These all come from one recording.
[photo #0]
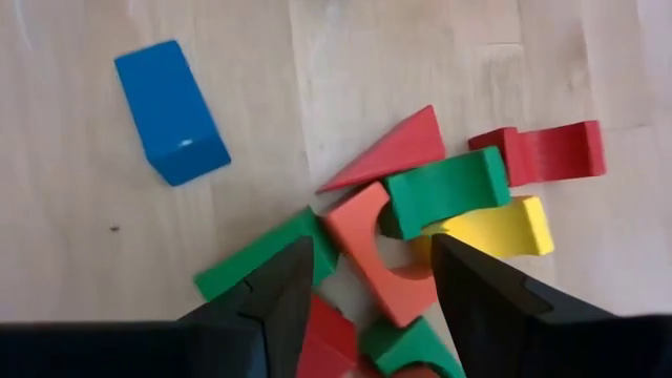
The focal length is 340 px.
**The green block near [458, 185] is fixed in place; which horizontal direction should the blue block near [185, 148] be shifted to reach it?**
Right.

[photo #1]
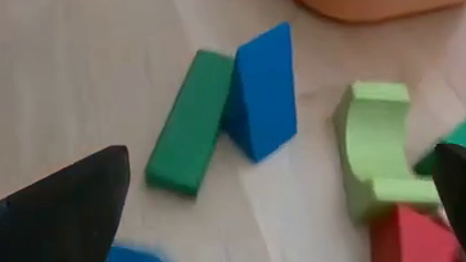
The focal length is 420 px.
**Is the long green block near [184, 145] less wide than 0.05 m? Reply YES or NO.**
YES.

